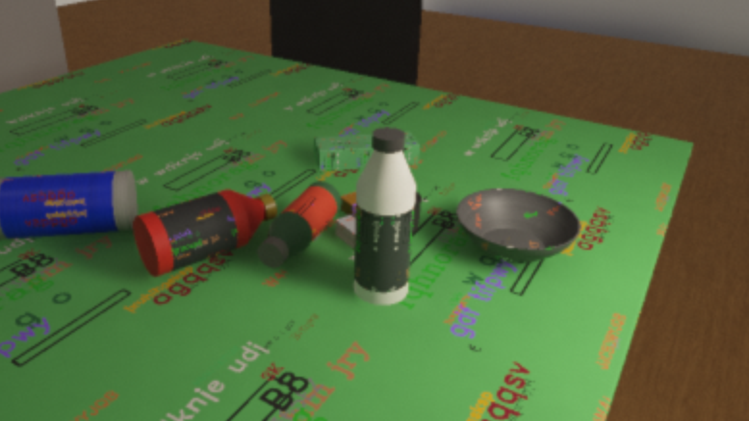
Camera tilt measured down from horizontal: 30°
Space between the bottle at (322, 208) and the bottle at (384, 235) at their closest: 0.06 metres
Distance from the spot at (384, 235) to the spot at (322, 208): 0.15 metres
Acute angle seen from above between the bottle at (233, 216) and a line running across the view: 39°
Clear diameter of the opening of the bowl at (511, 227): 0.13 metres
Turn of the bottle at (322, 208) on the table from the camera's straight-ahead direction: 19°
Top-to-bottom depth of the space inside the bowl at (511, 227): 0.04 metres
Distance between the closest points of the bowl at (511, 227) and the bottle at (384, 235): 0.08 metres
